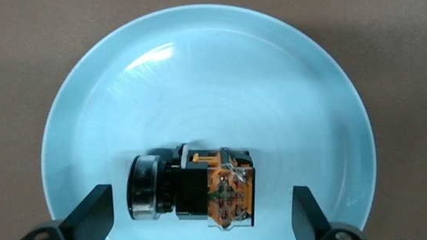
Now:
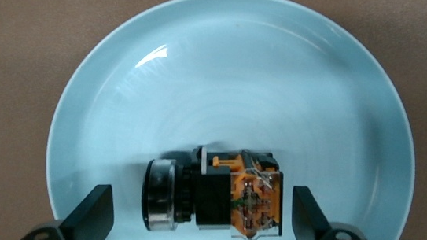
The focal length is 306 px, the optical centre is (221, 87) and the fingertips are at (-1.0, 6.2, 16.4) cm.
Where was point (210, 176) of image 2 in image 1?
[189, 171]
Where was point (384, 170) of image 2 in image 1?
[351, 169]
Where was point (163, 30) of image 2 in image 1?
[151, 37]
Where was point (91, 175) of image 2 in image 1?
[83, 169]
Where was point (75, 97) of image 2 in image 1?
[68, 97]
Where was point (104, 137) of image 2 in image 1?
[96, 134]
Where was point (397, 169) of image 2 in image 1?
[361, 168]
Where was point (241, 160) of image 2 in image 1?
[219, 157]
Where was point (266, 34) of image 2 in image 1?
[245, 43]
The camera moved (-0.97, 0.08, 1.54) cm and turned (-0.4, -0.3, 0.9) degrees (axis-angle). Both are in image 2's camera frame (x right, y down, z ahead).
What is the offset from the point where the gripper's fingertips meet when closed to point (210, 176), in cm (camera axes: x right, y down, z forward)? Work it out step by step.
Match in image 1: (189, 171)
Lens distortion: small
Corrected for the turn = (189, 171) rotated by (0.4, 0.3, -0.9) degrees = (192, 169)
Shift in x = 192 - 210 = -18 px
Pixels from centre = 192 - 221 = -29 px
Depth = (focal length × move right - pixels from centre × move ahead) / shift = (306 × (-0.97) - (-29) × 1.54) / (-18) = (-296.82 - (-44.66)) / (-18) = -252.16 / (-18) = 14.0 cm
Right of the camera = (x - centre x) × depth / focal length = (210 - 221) × 14.0 / 306 = -0.5 cm
Down from the camera = (y - centre y) × depth / focal length = (176 - 87) × 14.0 / 306 = 4.1 cm
From the fingertips = (right, down, depth) - fingertips = (-0.5, 4.1, 14.0) - (-1.0, 6.2, 16.4) = (0.5, -2.1, -2.4) cm
Is that point where the fingertips would close? no
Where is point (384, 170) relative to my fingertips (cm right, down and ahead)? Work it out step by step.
Match in image 1: (351, 169)
Lens distortion: small
Corrected for the turn = (351, 169) rotated by (0.4, 0.3, -0.9) degrees = (354, 165)
Shift in x = 354 - 384 = -30 px
Pixels from centre = 354 - 221 = 133 px
Depth = (focal length × move right - pixels from centre × move ahead) / shift = (306 × (-0.97) - 133 × 1.54) / (-30) = (-296.82 - 204.82) / (-30) = -501.64 / (-30) = 16.7 cm
Right of the camera = (x - centre x) × depth / focal length = (384 - 221) × 16.7 / 306 = 8.9 cm
Down from the camera = (y - centre y) × depth / focal length = (170 - 87) × 16.7 / 306 = 4.5 cm
From the fingertips = (right, down, depth) - fingertips = (8.9, 4.5, 16.7) - (-1.0, 6.2, 16.4) = (9.9, -1.7, 0.3) cm
Is that point where the fingertips would close? no
